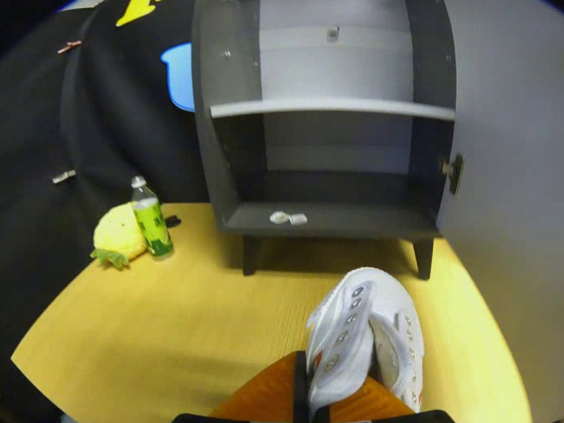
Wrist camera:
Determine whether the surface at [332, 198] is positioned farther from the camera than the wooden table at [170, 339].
yep
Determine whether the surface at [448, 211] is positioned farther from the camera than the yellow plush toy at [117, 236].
nope
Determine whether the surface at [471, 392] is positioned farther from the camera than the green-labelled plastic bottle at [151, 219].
nope
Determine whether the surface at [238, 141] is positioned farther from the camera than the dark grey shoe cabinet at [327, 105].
yep
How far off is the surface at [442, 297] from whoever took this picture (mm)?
359 millimetres
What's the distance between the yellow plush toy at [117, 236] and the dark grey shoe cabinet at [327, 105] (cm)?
50.4 centimetres
